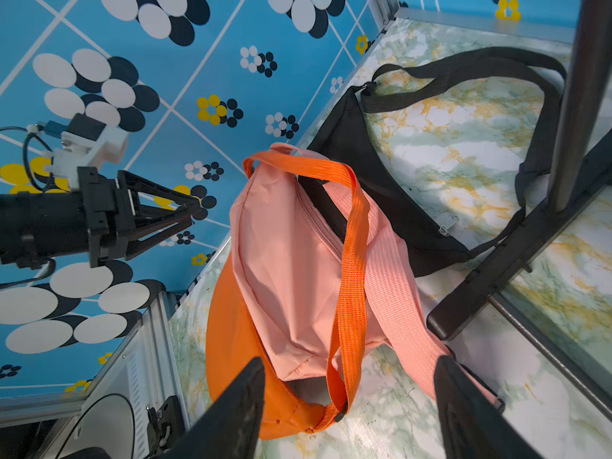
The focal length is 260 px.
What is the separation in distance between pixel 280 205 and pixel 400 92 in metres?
0.226

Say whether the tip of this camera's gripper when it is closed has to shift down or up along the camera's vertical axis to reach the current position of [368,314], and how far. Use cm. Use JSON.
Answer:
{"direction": "down", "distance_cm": 2.4}

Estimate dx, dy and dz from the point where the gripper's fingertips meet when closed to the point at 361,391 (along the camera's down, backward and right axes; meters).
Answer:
(0.115, -0.181, 0.047)

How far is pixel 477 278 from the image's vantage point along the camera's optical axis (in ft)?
0.730

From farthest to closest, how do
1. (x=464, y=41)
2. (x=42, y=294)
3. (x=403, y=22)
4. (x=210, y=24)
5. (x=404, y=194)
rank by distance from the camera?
(x=42, y=294), (x=403, y=22), (x=210, y=24), (x=464, y=41), (x=404, y=194)

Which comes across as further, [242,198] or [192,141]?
[192,141]

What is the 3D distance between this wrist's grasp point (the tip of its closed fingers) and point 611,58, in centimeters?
16.8

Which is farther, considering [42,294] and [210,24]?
[42,294]

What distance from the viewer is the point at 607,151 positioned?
0.622ft

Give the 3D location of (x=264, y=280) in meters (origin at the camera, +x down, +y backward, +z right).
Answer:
(0.056, -0.314, -0.045)

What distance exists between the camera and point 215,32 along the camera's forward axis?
0.402 m

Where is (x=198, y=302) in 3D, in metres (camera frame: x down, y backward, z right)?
(0.122, -0.497, -0.188)

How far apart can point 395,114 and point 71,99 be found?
439 mm

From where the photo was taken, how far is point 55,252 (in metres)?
0.275

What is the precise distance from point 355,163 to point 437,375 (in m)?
0.325

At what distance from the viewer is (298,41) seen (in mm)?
456

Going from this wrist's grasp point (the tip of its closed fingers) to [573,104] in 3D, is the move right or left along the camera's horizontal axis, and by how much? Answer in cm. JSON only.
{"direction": "right", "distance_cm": 12.8}

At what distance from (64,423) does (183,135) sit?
63.4 centimetres

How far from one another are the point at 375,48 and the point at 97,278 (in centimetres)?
64.2

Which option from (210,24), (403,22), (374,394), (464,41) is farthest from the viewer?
(403,22)

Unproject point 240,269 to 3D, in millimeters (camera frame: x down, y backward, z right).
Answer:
(43, -311, -72)

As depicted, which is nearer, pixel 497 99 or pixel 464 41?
pixel 497 99

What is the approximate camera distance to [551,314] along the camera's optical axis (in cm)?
19.8

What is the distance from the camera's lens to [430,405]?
234 mm

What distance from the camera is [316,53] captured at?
0.479 metres

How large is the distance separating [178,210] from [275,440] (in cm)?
28.3

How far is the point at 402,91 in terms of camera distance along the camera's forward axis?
0.378 meters
